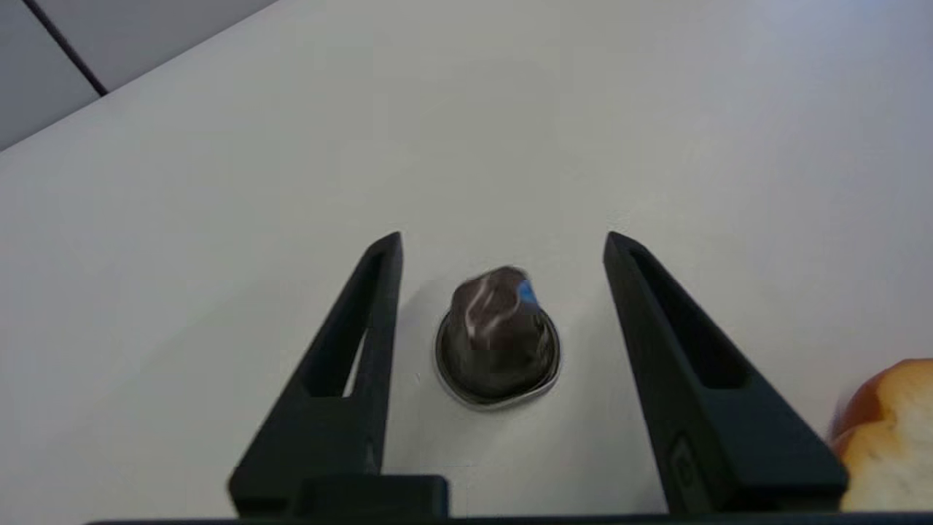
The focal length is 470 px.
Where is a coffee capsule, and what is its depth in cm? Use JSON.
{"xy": [498, 337], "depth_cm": 12.0}
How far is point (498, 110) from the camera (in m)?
0.207
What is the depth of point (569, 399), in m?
0.133
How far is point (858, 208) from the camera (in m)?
0.167
